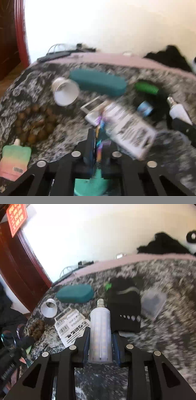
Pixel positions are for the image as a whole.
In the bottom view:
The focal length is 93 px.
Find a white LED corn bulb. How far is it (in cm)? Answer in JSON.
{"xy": [100, 332], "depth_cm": 10.1}
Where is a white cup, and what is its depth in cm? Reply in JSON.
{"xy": [49, 308], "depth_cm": 30.0}
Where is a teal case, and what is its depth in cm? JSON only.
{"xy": [75, 293], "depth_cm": 27.8}
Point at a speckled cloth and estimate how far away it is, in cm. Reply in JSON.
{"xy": [170, 339], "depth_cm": 12.3}
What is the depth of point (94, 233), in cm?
45.5
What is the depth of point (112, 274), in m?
0.343
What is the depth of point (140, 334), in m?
0.157
